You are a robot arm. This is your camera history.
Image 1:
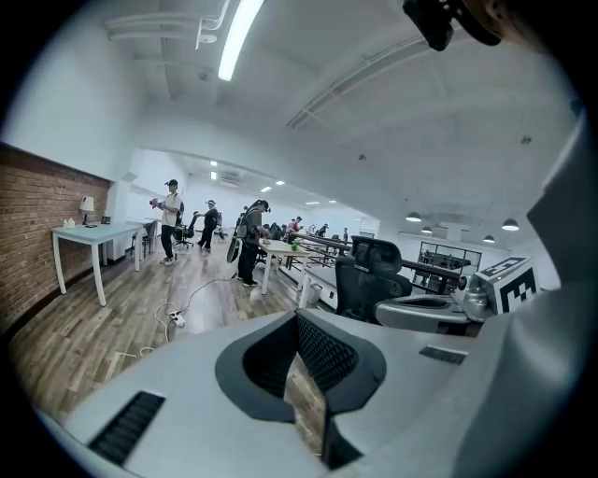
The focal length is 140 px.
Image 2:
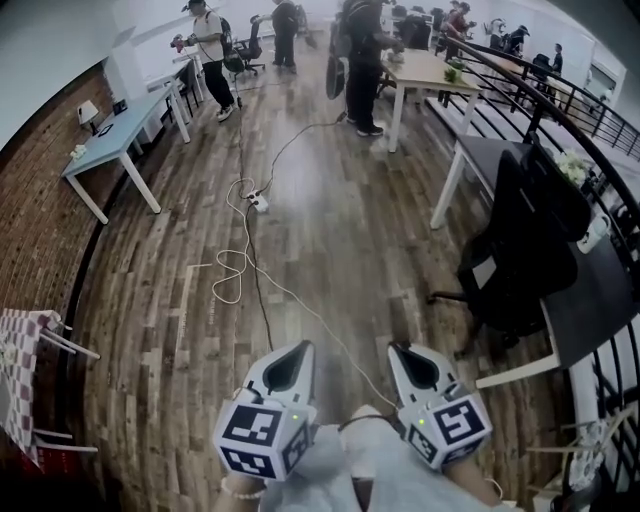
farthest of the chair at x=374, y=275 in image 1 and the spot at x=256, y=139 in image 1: The spot at x=256, y=139 in image 1.
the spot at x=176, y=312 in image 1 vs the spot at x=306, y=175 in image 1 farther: The spot at x=306, y=175 in image 1.
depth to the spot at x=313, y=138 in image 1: 294 centimetres.
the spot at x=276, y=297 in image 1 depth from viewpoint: 213 centimetres.
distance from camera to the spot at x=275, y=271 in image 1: 333 centimetres.
